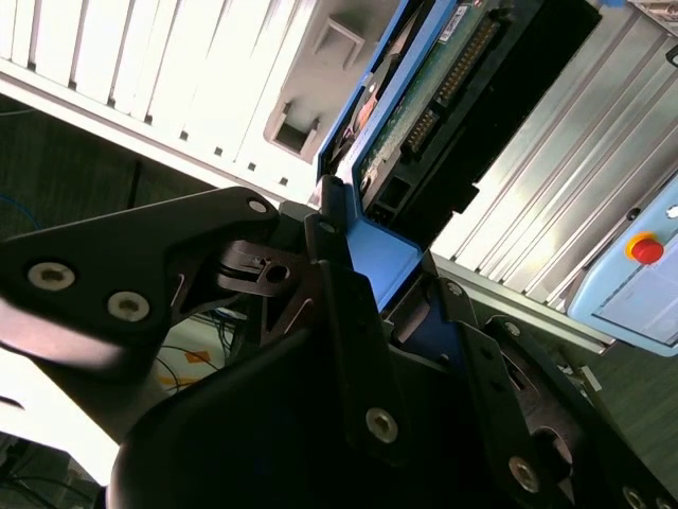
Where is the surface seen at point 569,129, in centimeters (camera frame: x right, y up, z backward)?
(25.7, 13.6, -46.1)

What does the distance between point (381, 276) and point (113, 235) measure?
0.276 feet

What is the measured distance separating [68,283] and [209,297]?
4.0 cm

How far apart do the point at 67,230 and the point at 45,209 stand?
1.645 m

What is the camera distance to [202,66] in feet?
1.395

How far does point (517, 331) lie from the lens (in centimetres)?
12.3

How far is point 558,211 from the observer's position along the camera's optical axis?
1.681ft

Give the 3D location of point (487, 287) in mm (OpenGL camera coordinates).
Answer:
(204, -49, -569)

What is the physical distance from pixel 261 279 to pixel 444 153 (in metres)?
0.066

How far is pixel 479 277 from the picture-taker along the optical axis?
0.560 metres

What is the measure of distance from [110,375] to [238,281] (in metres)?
0.044

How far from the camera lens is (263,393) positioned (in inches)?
2.72

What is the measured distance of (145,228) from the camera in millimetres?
86

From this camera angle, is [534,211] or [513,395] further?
[534,211]

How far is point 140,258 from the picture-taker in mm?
79

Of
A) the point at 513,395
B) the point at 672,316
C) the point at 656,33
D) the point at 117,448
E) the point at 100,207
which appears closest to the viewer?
the point at 117,448

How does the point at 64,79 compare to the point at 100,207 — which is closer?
the point at 64,79

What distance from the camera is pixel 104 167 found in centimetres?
133.1

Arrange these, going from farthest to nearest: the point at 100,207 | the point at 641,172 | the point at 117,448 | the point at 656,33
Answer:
the point at 100,207
the point at 641,172
the point at 656,33
the point at 117,448

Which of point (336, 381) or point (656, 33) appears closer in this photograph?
point (336, 381)

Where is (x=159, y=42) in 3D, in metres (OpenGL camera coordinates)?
(-0.178, 0.208, -0.414)

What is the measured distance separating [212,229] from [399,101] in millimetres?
91

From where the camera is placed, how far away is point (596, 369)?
1817mm
